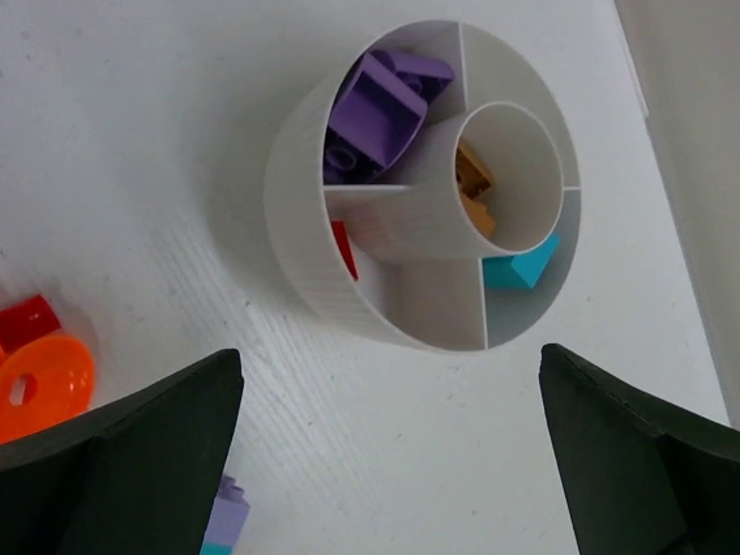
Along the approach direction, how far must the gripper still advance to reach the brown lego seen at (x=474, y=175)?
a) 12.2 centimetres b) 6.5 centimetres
a)
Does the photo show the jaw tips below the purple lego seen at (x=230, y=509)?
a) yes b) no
b)
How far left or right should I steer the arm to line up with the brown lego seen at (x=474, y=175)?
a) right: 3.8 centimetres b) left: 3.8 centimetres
a)
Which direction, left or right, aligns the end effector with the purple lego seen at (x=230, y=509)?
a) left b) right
a)
